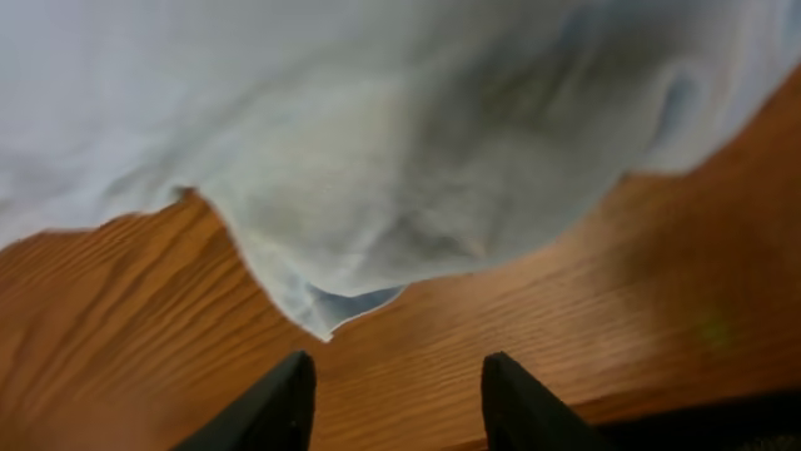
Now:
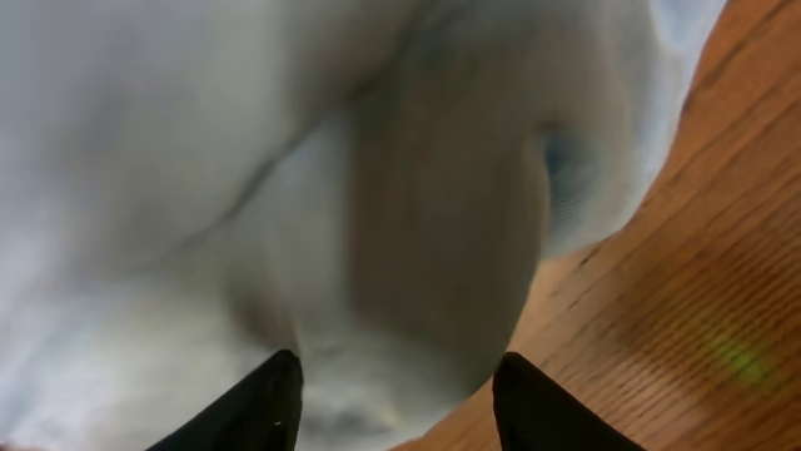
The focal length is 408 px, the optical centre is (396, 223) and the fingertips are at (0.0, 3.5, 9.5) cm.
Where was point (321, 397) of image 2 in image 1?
[432, 219]
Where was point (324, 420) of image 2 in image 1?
[428, 237]
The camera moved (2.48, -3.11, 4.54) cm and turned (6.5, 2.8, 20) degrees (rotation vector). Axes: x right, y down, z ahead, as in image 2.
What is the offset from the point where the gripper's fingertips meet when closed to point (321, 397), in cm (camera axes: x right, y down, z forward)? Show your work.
In image 1: (432, 219)
Lens distortion: small
With the camera's turn undone = (432, 219) rotated by (-6.5, -2.8, -20) degrees = (417, 256)
Parallax in y = 256 - 397 = -141 px
Pixels from centre = 256 - 223 = 33 px
Depth = (focal length · move down - pixels from centre · move ahead) / parallax = (408 · (-3.11) - 33 · 4.54) / (-141) = (-1268.88 - 149.82) / (-141) = -1418.7 / (-141) = 10.1 cm
Right of the camera = (x - centre x) · depth / focal length = (321 - 396) · 10.1 / 408 = -1.9 cm
Down from the camera = (y - centre y) · depth / focal length = (397 - 223) · 10.1 / 408 = 4.3 cm
Offset = (right, down, depth) - fingertips = (-1.9, 4.3, 10.1) - (0.0, 3.5, 9.5) = (-1.9, 0.8, 0.6) cm
If I closed now, would that point be between the fingertips? maybe
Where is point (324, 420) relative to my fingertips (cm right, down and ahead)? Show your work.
In image 1: (428, 237)
Lens distortion: small
With the camera's turn undone = (428, 237) rotated by (-6.5, -2.8, -20) degrees = (419, 274)
Parallax in y = 274 - 420 = -146 px
Pixels from centre = 274 - 223 = 51 px
Depth = (focal length · move down - pixels from centre · move ahead) / parallax = (408 · (-3.11) - 51 · 4.54) / (-146) = (-1268.88 - 231.54) / (-146) = -1500.42 / (-146) = 10.3 cm
Right of the camera = (x - centre x) · depth / focal length = (324 - 396) · 10.3 / 408 = -1.8 cm
Down from the camera = (y - centre y) · depth / focal length = (420 - 223) · 10.3 / 408 = 5.0 cm
Offset = (right, down, depth) - fingertips = (-1.8, 5.0, 10.3) - (0.0, 3.5, 9.5) = (-1.8, 1.5, 0.8) cm
If I closed now, would that point be between the fingertips? maybe
